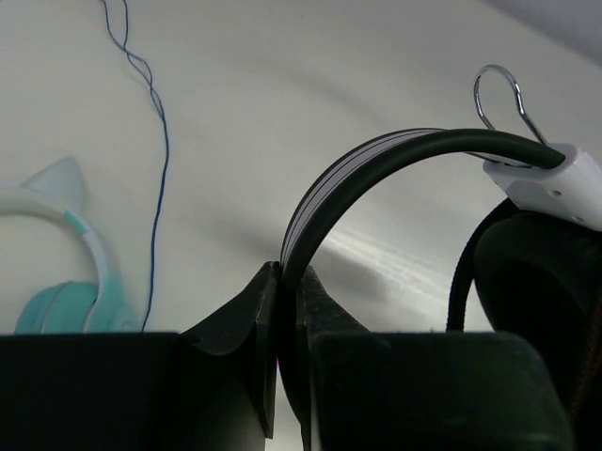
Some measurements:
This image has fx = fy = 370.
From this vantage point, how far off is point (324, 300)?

102 millimetres.

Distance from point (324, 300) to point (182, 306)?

Best guess: 222 millimetres.

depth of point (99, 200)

Depth: 295 millimetres.

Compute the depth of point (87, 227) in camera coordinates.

Its depth is about 256 millimetres.

